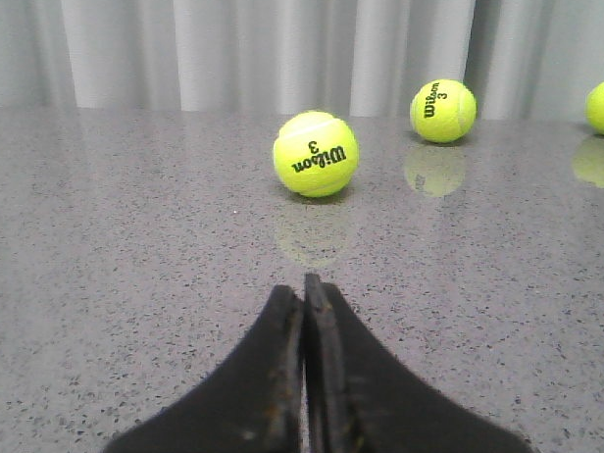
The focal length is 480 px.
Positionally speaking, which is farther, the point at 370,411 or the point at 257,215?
the point at 257,215

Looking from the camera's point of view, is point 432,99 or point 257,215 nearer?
point 257,215

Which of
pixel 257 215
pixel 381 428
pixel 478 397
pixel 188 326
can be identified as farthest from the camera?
pixel 257 215

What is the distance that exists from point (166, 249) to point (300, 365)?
0.233 meters

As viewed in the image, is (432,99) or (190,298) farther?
(432,99)

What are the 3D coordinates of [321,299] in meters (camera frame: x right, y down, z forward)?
(0.004, 0.016, 0.109)

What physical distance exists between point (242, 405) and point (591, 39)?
2.312 feet

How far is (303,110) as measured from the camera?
65.4cm

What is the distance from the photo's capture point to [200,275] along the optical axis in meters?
0.288

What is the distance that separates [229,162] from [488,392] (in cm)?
33.4

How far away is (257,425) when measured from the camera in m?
0.064

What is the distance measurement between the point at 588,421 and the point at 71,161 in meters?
0.459

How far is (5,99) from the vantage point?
68.1cm

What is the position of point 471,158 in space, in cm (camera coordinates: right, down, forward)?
(17.2, -7.0, 49.0)

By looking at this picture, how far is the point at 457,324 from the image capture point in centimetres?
25.0

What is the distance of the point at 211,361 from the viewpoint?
224 mm

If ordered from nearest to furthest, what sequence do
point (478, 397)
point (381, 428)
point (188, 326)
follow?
1. point (381, 428)
2. point (478, 397)
3. point (188, 326)

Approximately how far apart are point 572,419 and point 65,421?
0.201 meters

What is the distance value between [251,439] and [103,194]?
14.74 inches

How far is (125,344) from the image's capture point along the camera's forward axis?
0.234m

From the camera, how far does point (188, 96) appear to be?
25.81 inches

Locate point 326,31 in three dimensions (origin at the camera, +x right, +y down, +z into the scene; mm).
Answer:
(32, -257, 626)

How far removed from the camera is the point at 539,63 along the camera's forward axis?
637 millimetres
